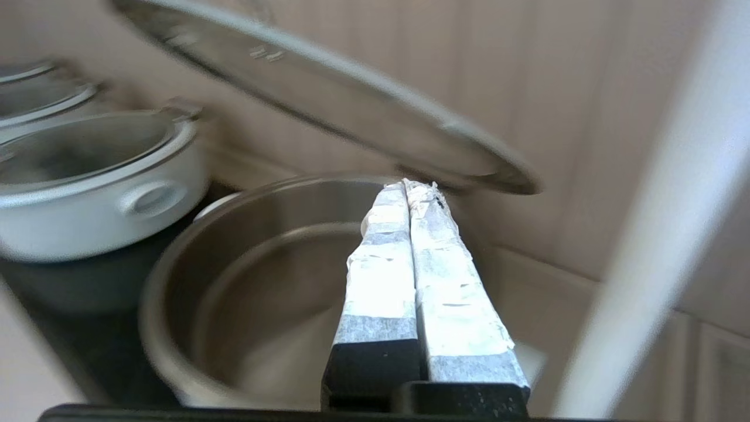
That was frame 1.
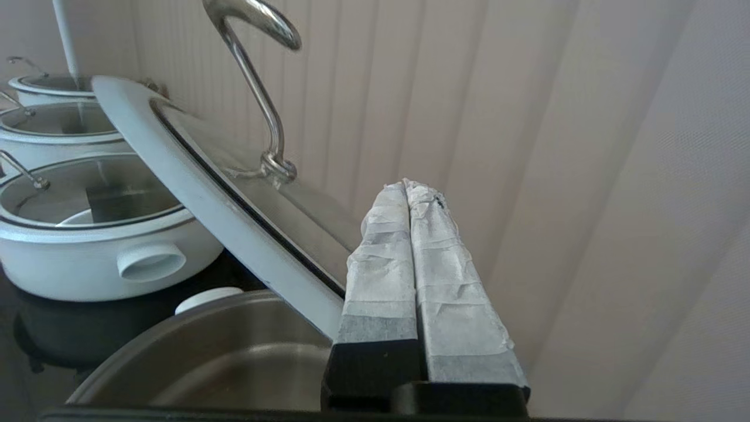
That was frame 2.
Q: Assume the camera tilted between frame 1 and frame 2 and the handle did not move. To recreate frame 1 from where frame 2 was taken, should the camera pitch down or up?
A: down
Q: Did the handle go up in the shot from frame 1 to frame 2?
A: no
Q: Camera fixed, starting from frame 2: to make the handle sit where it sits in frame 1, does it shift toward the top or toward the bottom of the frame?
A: toward the top
